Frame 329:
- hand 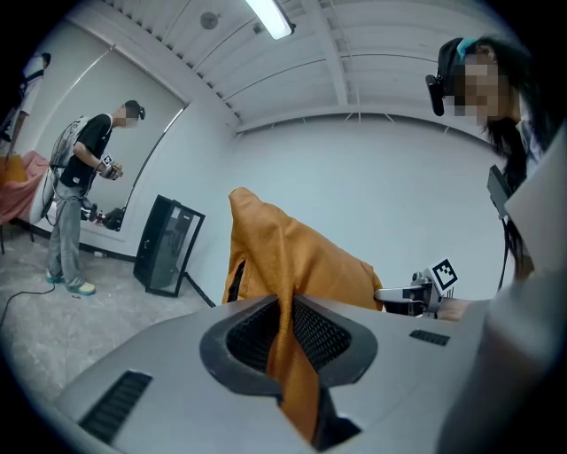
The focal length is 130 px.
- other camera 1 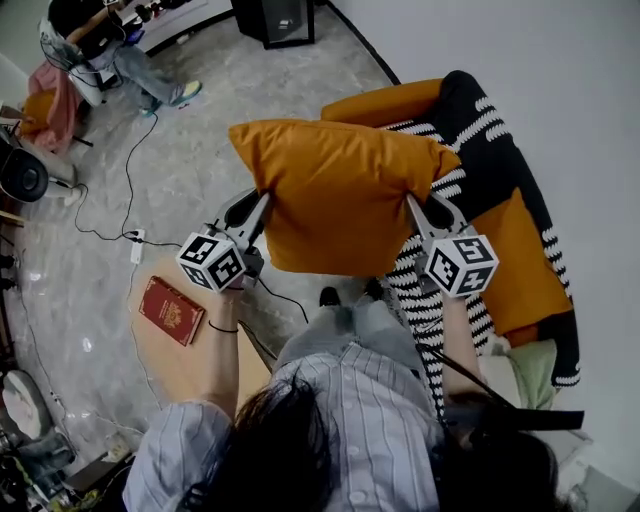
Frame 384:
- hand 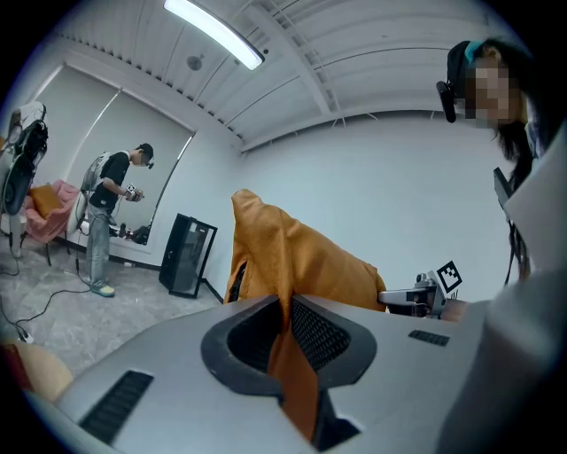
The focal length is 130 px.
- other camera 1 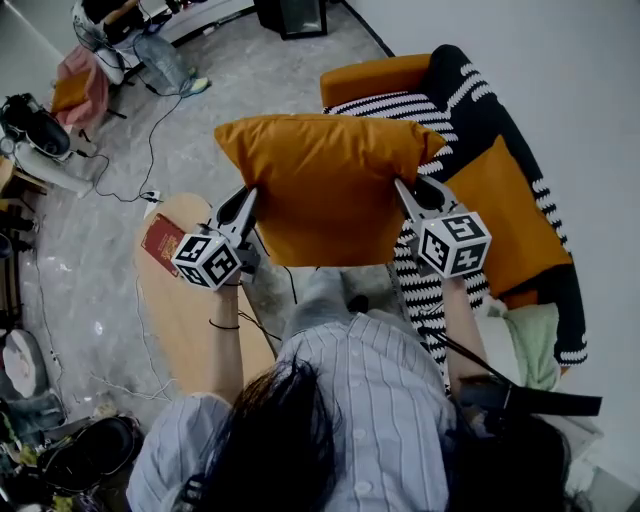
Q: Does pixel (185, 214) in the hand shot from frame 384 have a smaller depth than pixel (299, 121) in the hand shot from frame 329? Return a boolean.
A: False
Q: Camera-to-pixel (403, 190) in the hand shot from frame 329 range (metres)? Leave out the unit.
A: 0.89
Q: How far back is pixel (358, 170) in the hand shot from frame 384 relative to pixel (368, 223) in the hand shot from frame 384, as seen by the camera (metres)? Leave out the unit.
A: 0.16
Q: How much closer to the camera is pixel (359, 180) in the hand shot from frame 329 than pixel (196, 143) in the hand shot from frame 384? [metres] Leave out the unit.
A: 0.82
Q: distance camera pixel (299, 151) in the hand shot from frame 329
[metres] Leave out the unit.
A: 1.48
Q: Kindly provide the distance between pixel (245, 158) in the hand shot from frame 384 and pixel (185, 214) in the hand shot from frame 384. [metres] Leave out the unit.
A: 1.60
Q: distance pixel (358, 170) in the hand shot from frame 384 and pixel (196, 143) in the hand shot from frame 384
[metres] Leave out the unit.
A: 2.60
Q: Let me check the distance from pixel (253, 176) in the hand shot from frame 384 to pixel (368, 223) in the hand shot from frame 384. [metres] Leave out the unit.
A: 1.85
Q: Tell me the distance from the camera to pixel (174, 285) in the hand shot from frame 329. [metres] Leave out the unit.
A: 1.22
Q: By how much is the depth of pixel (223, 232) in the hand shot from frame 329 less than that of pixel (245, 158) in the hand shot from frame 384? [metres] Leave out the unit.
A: 0.90
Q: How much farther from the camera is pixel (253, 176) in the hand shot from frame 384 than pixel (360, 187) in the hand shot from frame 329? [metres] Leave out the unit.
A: 1.06
